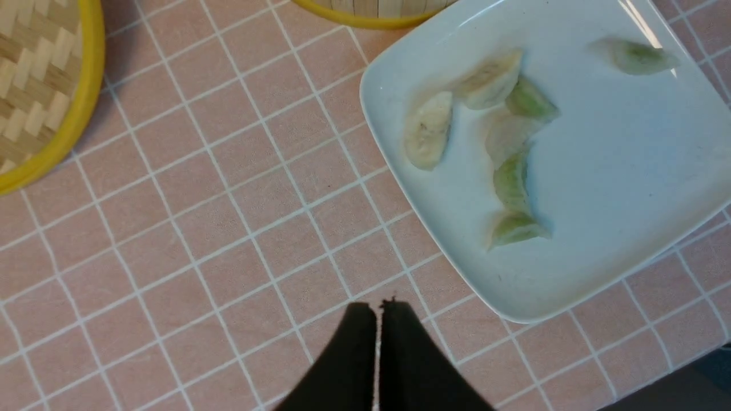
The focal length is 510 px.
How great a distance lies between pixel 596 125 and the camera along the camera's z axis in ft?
1.326

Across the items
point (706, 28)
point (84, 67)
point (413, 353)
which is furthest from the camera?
point (706, 28)

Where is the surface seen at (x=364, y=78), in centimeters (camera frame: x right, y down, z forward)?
(-0.2, -9.9, 38.4)

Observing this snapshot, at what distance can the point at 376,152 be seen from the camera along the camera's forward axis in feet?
1.332

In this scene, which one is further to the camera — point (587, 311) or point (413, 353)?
point (587, 311)

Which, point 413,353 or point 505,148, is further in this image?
point 505,148

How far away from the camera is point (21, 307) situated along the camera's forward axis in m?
0.395

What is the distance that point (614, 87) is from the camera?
0.406 m

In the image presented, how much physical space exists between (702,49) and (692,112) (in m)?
0.057

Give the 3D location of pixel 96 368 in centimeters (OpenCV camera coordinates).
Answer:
(-20.4, 11.8, 39.0)

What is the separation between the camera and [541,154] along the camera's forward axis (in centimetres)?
40.2

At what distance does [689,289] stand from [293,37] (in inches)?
14.39

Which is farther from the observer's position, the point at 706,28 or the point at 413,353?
the point at 706,28

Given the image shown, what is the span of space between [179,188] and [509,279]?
264 millimetres

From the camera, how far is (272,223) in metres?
0.401

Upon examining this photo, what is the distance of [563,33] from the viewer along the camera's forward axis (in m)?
0.410

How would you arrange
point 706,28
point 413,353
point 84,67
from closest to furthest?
1. point 413,353
2. point 84,67
3. point 706,28

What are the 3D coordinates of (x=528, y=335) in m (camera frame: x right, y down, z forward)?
(0.122, 0.094, 0.392)

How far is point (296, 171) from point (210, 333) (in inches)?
5.51

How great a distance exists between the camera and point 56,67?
1.266ft

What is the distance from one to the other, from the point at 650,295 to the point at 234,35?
384mm

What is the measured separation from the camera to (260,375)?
0.389 meters

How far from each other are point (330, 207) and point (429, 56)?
14.1 cm
